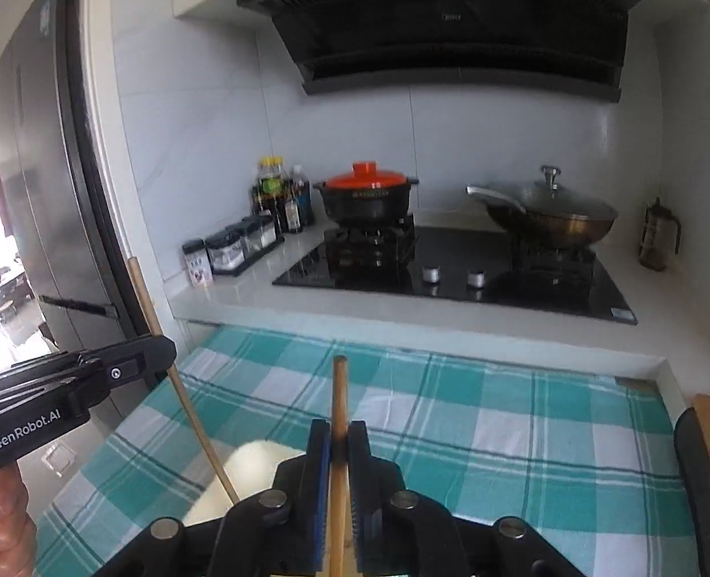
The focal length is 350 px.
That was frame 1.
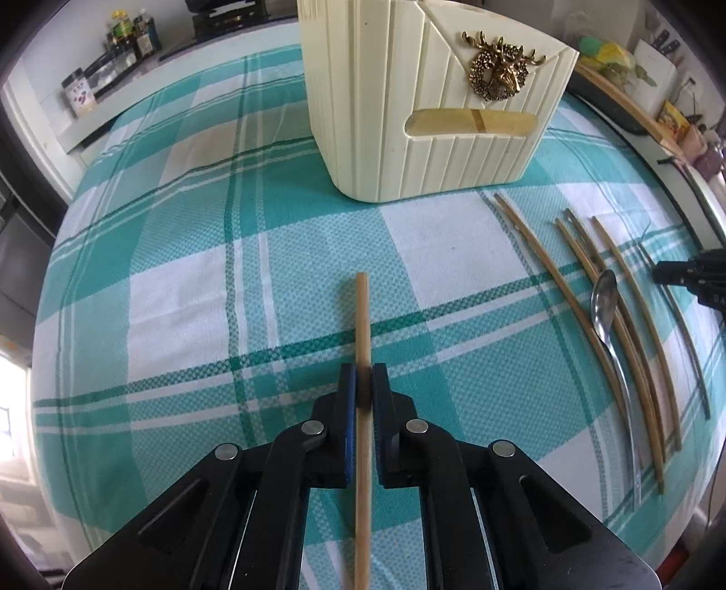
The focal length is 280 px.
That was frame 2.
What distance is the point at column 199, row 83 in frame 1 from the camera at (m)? 0.762 metres
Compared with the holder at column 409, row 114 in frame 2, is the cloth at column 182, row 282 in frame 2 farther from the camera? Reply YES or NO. YES
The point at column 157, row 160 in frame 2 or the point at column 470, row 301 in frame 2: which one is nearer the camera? The point at column 470, row 301 in frame 2
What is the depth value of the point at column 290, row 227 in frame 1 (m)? 1.078 metres
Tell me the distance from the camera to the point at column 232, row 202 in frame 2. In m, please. 0.172 metres
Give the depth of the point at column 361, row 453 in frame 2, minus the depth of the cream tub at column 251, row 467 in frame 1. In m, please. -0.168 metres
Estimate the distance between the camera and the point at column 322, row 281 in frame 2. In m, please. 0.147 metres
